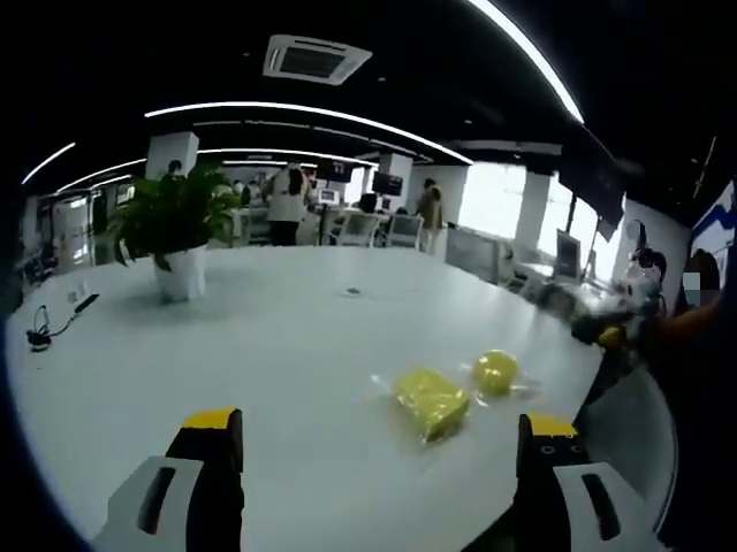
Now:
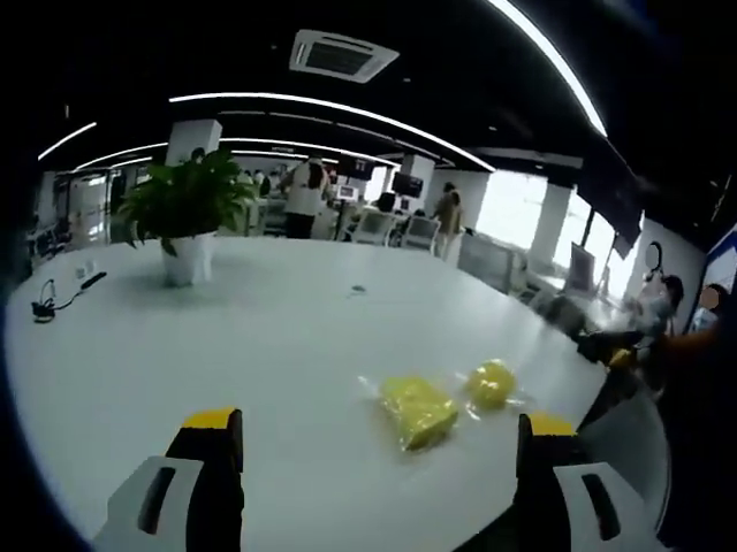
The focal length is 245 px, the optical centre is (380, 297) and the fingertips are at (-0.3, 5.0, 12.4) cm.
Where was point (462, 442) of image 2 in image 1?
[474, 429]
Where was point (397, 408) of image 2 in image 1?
[413, 403]
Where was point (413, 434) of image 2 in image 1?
[431, 425]
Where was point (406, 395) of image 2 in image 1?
[419, 389]
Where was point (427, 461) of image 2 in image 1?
[443, 451]
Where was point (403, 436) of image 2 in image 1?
[421, 429]
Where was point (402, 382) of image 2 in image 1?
[413, 377]
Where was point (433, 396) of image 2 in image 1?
[445, 387]
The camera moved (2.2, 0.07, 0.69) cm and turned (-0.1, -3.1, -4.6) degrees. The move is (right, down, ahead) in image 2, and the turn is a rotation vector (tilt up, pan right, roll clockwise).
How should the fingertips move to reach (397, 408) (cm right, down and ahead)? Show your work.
Same point in image 1: (413, 403)
Lens distortion: small
With the camera's turn undone = (413, 403) rotated by (0.1, 3.1, 4.6) degrees = (418, 406)
Shift in x = 418 - 397 = 21 px
Pixels from centre = 418 - 380 = 38 px
Depth = (focal length × move right - pixels from centre × move ahead) / shift = (245 × 2.2 - 38 × 0.69) / 21 = (539 - 26.22) / 21 = 512.78 / 21 = 24.4 cm
Right of the camera ≈ 1.8 cm
Down from the camera ≈ 12.1 cm
From the fingertips = (right, down, depth) - fingertips = (1.8, 12.1, 24.4) - (-0.3, 5.0, 12.4) = (2.1, 7.1, 12.0) cm
If I closed now, would that point be between the fingertips? no
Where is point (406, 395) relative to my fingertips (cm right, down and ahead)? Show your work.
Same point in image 1: (419, 389)
Lens distortion: small
With the camera's turn undone = (419, 389) rotated by (0.1, 3.1, 4.6) degrees = (425, 393)
Shift in x = 425 - 406 = 19 px
Pixels from centre = 425 - 380 = 45 px
Depth = (focal length × move right - pixels from centre × move ahead) / shift = (245 × 2.2 - 45 × 0.69) / 19 = (539 - 31.05) / 19 = 507.95 / 19 = 26.7 cm
Right of the camera ≈ 3.0 cm
Down from the camera ≈ 11.4 cm
From the fingertips = (right, down, depth) - fingertips = (3.0, 11.4, 26.7) - (-0.3, 5.0, 12.4) = (3.3, 6.4, 14.3) cm
If I closed now, would that point be between the fingertips? no
